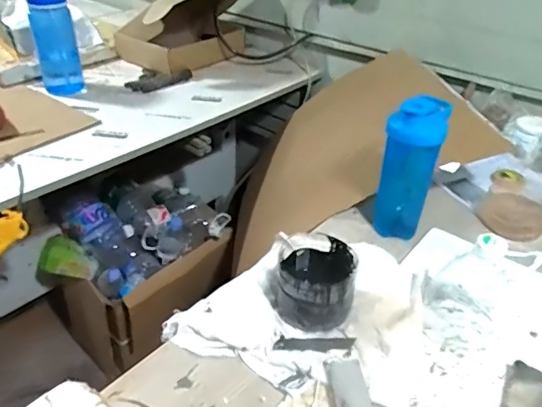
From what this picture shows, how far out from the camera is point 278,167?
117.7 cm

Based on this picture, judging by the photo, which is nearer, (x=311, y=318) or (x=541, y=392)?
(x=541, y=392)

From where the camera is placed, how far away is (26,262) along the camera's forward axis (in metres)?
1.380

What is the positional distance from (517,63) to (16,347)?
1898 mm

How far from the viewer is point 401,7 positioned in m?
1.268

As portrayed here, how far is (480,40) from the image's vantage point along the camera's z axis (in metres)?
1.210

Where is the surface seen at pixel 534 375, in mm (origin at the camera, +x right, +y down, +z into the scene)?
(307, 200, 547)

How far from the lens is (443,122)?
0.684 metres

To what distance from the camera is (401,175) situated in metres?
0.733

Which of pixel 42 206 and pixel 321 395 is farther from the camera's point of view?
pixel 42 206

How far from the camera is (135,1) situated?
93.69 inches

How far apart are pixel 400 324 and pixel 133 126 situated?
0.835 meters

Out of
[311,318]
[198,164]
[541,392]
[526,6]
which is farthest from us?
[198,164]

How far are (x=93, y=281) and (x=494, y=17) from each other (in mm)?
1260

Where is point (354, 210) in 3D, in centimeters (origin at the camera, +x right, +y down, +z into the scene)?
(15.1, 1.3, 85.3)

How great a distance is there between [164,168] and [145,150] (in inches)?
16.66

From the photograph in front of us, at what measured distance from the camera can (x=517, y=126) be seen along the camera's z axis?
3.325 ft

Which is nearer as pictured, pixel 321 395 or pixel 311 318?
pixel 321 395

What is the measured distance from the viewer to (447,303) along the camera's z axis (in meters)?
0.663

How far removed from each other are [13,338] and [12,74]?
0.975m

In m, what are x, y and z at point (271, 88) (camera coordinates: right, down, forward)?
(0.001, -0.338, 1.386)

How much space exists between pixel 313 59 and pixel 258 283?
1.078m

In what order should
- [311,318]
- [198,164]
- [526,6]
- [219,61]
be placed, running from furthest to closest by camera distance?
[198,164] → [219,61] → [526,6] → [311,318]
